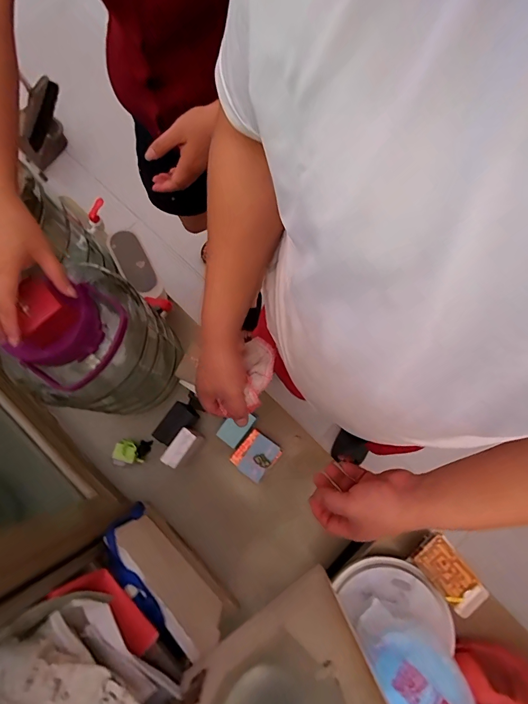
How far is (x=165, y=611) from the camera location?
492 millimetres

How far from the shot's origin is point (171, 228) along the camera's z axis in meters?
1.490

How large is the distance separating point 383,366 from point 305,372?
0.109 m

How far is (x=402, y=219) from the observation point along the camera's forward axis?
0.182m

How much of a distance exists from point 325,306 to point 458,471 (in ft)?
0.792

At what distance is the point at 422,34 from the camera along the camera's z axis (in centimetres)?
13.8

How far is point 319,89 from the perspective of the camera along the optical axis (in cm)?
18.3

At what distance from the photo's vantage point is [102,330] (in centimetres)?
50.6

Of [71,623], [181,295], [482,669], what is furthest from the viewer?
[181,295]

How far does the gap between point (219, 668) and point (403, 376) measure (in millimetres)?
391

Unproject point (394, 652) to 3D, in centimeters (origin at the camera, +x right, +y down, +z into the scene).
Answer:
(15.7, 36.1, 44.1)

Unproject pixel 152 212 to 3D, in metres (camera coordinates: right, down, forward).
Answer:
(-0.464, -0.581, 1.528)

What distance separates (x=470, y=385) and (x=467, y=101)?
15.9cm

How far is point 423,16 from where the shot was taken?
13.6 centimetres

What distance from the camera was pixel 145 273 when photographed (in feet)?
2.504

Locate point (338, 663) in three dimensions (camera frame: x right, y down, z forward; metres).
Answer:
(0.058, 0.241, 0.284)

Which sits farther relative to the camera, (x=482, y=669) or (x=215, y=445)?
(x=215, y=445)

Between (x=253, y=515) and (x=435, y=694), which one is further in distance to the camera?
(x=253, y=515)

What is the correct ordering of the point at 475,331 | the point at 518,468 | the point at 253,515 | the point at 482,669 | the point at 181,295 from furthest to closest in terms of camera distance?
the point at 181,295
the point at 253,515
the point at 482,669
the point at 518,468
the point at 475,331

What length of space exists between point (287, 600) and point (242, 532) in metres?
0.381

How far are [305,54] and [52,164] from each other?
6.137 ft

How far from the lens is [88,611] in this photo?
42.6 centimetres

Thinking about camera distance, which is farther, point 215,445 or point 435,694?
point 215,445
